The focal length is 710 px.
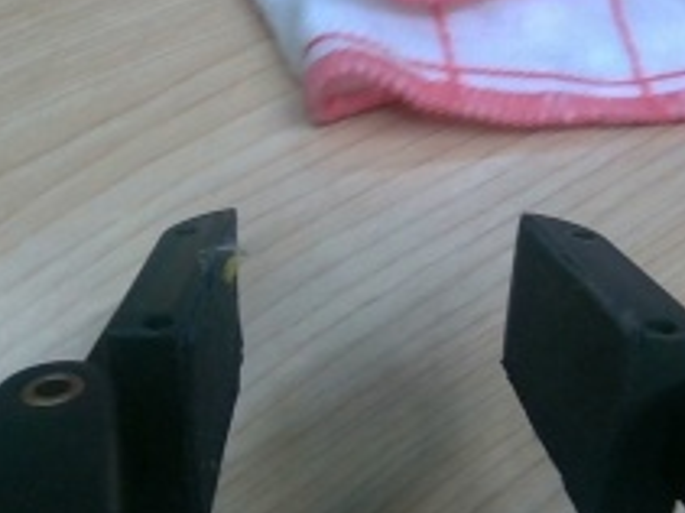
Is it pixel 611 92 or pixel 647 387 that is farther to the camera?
pixel 611 92

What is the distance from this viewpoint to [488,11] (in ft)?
0.498

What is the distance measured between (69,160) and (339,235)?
58 millimetres

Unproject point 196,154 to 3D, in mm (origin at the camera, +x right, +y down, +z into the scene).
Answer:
(-30, -21, 144)

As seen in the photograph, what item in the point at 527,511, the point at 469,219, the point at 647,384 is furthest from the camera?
the point at 469,219

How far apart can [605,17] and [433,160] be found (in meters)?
0.055

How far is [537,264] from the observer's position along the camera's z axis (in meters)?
0.094

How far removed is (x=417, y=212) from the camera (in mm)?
141

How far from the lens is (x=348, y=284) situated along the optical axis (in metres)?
0.132

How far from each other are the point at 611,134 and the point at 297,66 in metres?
0.069

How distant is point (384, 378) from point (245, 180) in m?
0.049

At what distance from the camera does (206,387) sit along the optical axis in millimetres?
79

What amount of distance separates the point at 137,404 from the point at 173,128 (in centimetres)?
8.7

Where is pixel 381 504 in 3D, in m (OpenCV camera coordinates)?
(0.006, 0.040, 0.113)

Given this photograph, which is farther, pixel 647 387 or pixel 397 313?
pixel 397 313

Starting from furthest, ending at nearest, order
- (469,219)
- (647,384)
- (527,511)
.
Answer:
(469,219)
(527,511)
(647,384)

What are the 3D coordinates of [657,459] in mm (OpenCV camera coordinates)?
(34, 22, 77)

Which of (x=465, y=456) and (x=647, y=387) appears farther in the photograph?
(x=465, y=456)

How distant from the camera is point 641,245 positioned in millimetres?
141

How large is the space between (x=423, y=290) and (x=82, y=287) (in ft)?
0.208

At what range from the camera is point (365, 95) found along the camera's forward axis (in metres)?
0.146

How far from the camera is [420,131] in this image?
15.1cm

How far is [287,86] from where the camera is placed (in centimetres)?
15.5
